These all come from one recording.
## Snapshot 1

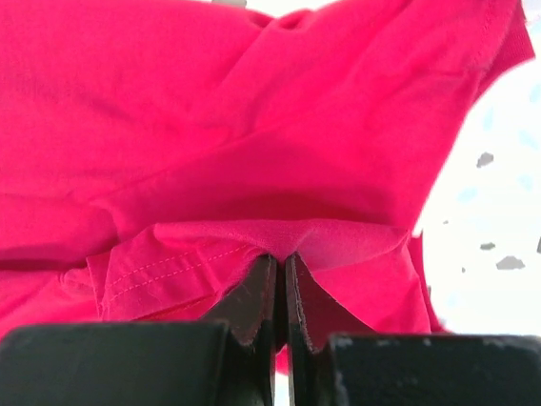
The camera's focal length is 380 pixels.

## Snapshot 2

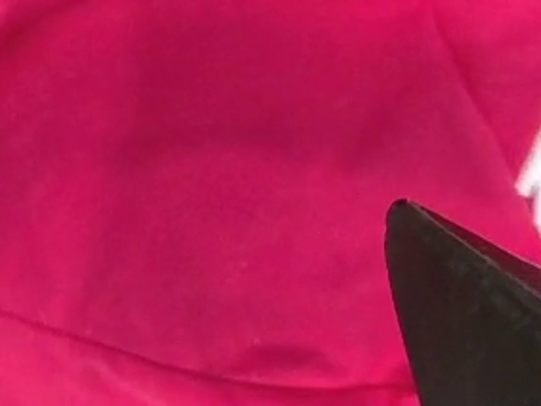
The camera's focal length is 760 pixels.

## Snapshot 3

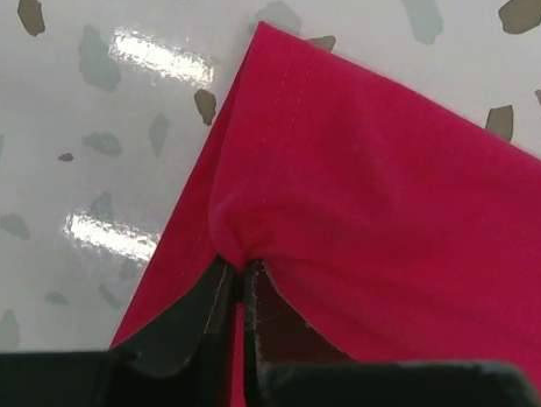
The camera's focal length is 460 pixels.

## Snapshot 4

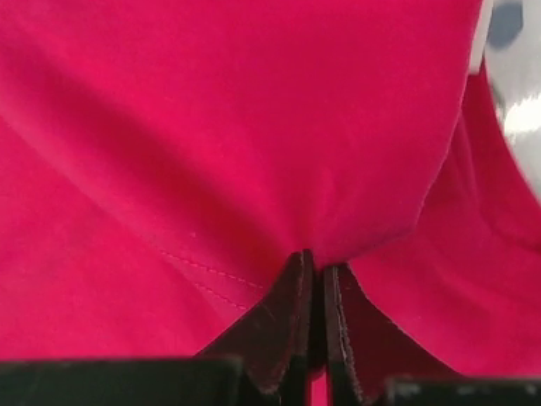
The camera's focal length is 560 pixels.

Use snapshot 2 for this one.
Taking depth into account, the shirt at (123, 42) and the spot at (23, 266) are 7 cm apart.
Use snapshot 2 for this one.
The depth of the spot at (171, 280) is 21 cm.
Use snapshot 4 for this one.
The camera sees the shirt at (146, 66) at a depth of 20 cm.
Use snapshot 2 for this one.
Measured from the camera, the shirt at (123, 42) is 19 cm away.
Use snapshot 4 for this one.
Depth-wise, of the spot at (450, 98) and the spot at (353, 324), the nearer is the spot at (353, 324).
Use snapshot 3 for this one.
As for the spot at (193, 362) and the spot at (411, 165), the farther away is the spot at (411, 165).
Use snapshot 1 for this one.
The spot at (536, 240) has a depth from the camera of 23 cm.
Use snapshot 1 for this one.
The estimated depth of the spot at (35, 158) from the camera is 21 cm.
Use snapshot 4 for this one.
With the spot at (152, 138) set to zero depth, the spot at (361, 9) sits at -3 cm.
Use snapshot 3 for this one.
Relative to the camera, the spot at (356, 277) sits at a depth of 16 cm.
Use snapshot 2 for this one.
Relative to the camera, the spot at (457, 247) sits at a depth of 12 cm.
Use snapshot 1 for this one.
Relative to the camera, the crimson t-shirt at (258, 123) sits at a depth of 20 cm.
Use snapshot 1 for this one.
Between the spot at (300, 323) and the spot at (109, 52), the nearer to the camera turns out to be the spot at (300, 323).
